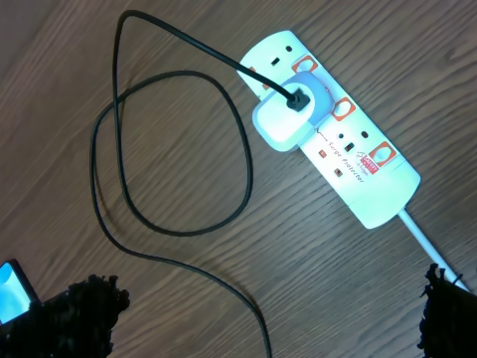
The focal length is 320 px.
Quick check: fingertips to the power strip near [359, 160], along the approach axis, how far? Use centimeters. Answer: Looks like 19.6 cm.
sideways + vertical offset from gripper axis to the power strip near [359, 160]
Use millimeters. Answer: The gripper should go 75 mm to the right and 34 mm down.
